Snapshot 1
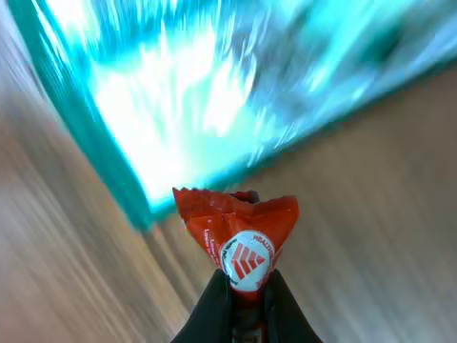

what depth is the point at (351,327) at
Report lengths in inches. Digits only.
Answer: 5.3
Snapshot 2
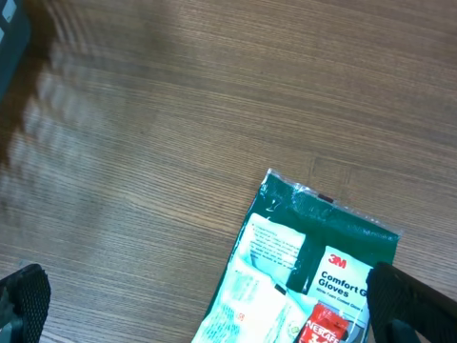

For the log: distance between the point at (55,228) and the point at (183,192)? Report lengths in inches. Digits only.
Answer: 4.8
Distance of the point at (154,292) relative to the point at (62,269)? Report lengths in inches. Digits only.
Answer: 3.3
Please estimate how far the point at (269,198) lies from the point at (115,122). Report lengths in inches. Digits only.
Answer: 6.6
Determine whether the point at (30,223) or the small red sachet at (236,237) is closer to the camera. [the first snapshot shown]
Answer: small red sachet at (236,237)
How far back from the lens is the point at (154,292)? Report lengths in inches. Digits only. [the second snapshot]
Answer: 10.6
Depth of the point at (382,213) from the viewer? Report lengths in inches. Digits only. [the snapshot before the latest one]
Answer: 5.1
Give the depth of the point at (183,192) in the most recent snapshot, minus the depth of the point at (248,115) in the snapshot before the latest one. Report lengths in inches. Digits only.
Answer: 6.4
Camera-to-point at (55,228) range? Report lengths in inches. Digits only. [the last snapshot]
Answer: 10.7
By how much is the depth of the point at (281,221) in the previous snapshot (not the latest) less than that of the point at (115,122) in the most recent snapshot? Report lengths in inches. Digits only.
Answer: 8.5
